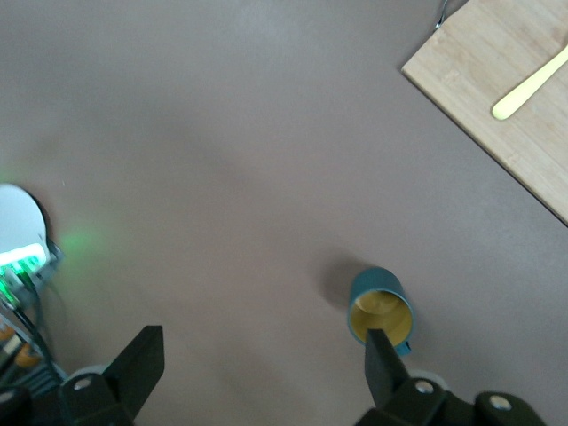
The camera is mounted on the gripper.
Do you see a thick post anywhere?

No

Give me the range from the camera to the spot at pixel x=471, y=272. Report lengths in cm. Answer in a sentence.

The camera is separated from the spot at pixel x=471, y=272 by 48.9 cm.

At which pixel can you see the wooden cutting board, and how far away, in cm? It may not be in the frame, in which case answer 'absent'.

x=479, y=71, 43.2 cm

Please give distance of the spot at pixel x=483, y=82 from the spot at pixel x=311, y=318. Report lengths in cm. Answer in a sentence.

distance from the spot at pixel x=483, y=82 to the spot at pixel x=311, y=318 is roughly 40.8 cm

